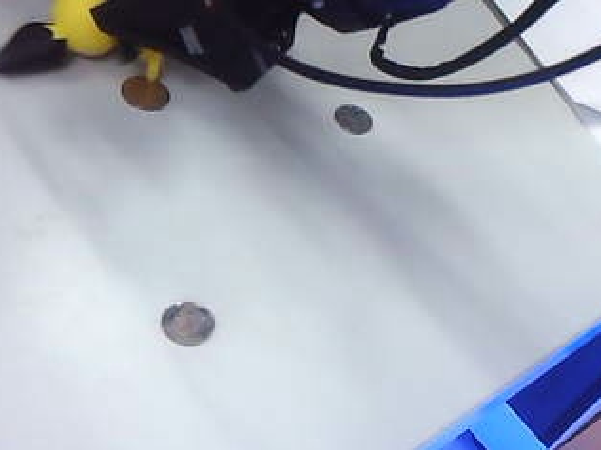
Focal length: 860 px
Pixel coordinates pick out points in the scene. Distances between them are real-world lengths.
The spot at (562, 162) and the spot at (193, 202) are 19.5cm apart.
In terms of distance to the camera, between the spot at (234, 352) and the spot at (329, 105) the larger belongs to the spot at (329, 105).
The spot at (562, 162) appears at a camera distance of 43.5cm.
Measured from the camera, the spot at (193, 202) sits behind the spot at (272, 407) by 5.3cm.
